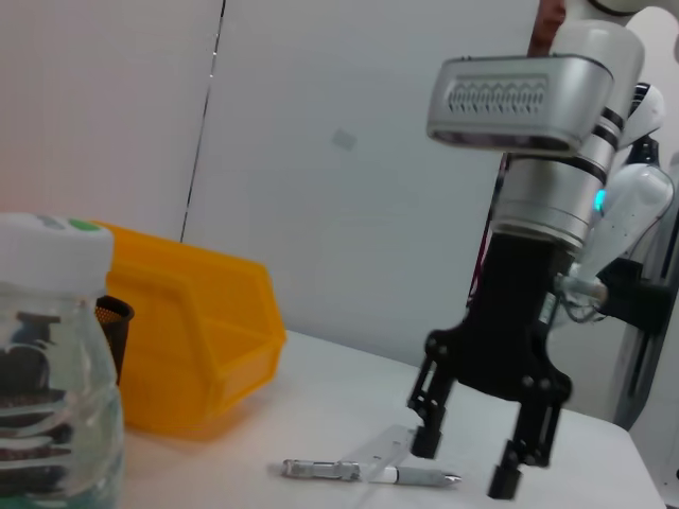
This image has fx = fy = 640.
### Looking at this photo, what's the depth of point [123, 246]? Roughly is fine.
approx. 58 cm

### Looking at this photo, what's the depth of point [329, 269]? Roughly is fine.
approx. 86 cm

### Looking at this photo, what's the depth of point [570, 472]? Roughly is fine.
approx. 56 cm

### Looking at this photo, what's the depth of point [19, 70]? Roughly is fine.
approx. 55 cm

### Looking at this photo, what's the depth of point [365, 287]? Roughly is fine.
approx. 85 cm

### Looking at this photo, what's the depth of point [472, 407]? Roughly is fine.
approx. 68 cm

